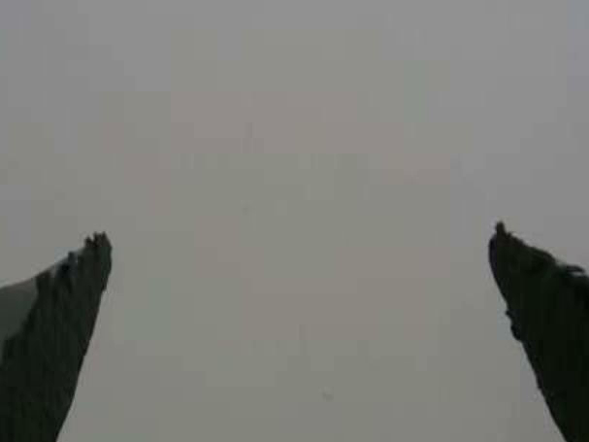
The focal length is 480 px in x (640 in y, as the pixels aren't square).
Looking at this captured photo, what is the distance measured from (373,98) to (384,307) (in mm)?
353

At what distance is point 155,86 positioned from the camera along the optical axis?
1117 mm

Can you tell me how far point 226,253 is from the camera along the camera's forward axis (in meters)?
1.052

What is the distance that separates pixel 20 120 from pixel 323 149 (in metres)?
0.741

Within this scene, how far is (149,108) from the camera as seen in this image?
111.1cm

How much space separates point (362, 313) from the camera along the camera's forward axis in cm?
101.8

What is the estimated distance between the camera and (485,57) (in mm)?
1093

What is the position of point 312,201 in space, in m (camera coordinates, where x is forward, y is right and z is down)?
(1.060, 0.041, -0.032)

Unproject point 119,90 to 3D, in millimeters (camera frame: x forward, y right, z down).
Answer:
(1121, -419, -234)

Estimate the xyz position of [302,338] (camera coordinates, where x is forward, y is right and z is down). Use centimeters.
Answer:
(101.4, 1.7, 19.1)

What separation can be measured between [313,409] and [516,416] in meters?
0.413

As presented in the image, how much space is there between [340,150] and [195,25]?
16.25 inches

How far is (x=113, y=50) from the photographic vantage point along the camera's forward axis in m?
1.135

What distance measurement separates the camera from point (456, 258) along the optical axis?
3.380ft

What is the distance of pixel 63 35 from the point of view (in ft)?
3.765

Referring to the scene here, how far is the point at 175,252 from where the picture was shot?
3.475ft

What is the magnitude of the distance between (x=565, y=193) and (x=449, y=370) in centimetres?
38.1

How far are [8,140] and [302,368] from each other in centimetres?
82.4
